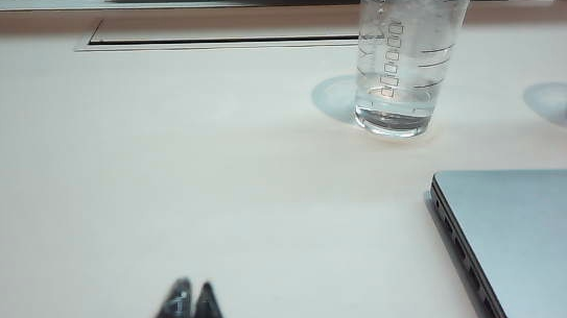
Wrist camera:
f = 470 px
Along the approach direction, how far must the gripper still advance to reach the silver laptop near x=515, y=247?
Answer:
140 millimeters
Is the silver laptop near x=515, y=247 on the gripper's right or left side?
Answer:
right
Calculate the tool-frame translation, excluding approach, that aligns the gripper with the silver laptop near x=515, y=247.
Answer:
right 166 millimeters / down 123 millimeters
